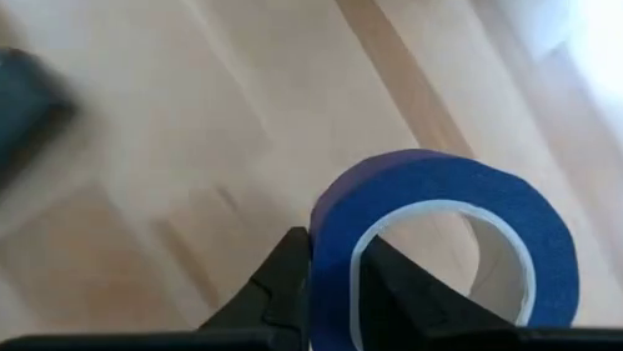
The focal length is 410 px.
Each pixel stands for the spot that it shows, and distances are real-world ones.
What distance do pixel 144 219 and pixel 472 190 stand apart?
9.4cm

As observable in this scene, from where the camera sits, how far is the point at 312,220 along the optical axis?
0.104 meters

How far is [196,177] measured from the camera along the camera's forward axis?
12.6 cm

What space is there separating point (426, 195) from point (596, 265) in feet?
0.386

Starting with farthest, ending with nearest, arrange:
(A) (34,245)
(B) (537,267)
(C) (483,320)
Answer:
(A) (34,245) > (B) (537,267) > (C) (483,320)

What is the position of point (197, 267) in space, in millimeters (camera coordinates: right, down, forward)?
(-36, 29, 127)

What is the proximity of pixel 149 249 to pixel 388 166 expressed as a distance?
3.14 inches

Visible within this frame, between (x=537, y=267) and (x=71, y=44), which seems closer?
(x=537, y=267)

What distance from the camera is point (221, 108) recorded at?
12.7 centimetres

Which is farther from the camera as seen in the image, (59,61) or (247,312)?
(59,61)

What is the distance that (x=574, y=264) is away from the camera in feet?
0.302

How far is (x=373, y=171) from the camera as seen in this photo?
90 mm

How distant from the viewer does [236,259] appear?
130 millimetres

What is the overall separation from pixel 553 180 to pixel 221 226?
12.4 centimetres

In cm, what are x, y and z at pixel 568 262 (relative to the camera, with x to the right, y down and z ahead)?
(5.7, 2.0, 9.2)

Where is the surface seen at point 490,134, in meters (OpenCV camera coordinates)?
(0.064, -0.015, 0.148)

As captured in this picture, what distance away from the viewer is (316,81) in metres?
0.134

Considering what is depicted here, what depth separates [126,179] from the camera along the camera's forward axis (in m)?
0.122

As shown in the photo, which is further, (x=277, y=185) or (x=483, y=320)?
(x=277, y=185)

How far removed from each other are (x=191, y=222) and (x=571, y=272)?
10.2 centimetres

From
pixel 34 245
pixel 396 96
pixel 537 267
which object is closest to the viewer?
pixel 537 267

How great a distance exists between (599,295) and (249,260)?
0.138 meters

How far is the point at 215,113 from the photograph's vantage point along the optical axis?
127 mm
